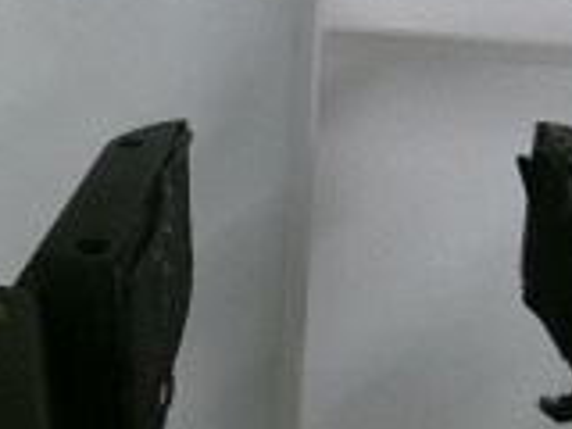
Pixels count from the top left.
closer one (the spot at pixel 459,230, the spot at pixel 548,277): the spot at pixel 548,277
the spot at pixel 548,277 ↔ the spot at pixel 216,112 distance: 0.073m
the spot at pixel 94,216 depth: 0.080m
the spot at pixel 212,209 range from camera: 0.148m
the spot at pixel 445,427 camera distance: 0.156m
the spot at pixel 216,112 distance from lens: 0.146m
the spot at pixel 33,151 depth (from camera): 0.144m
